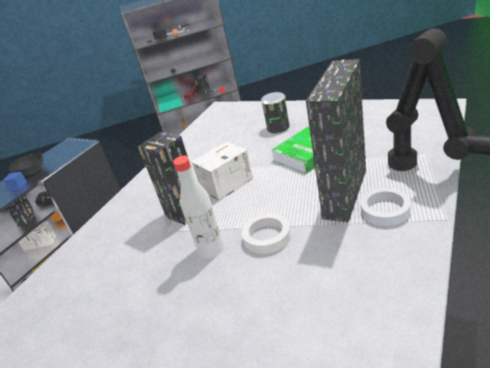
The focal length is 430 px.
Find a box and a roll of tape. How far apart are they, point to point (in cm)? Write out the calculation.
Box: pixel (338, 139), depth ≈ 80.8 cm
Roll of tape: pixel (266, 244), depth ≈ 87.8 cm
Difference across the image ≈ 24.7 cm
Depth difference = 87.8 - 80.8 = 7.0 cm
Straight-line distance = √(difference across the image² + depth difference²) = √(24.7² + 7.0²) = 25.7 cm
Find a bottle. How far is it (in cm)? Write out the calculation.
Location: (198, 211)
Opposite edges: (182, 211), (209, 202)
Size in the image = √((209 - 182)² + (211 - 202)²) = 28 px
True size ≈ 5.7 cm
Distance from the camera = focal length × true size / size in the image = 430 × 5.7 / 28 = 87.5 cm
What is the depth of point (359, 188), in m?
0.99
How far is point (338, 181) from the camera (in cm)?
86.5
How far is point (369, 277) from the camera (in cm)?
78.2
